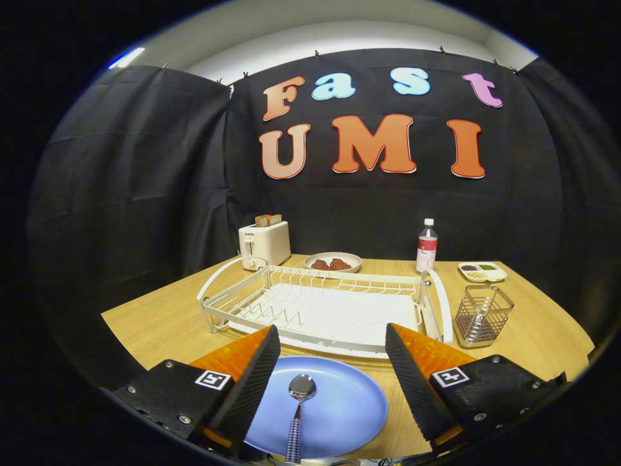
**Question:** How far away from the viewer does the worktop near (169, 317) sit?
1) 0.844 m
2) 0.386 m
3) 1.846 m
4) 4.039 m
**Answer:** 2) 0.386 m

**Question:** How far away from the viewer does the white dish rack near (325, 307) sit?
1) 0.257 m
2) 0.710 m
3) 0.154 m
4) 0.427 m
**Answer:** 4) 0.427 m

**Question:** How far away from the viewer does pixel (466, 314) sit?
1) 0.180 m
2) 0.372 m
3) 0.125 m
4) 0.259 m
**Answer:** 4) 0.259 m

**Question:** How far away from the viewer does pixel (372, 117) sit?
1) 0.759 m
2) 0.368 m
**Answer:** 1) 0.759 m

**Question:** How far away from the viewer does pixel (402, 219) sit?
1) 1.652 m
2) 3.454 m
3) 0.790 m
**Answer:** 3) 0.790 m

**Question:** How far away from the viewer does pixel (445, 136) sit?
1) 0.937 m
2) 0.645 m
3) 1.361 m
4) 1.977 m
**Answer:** 2) 0.645 m

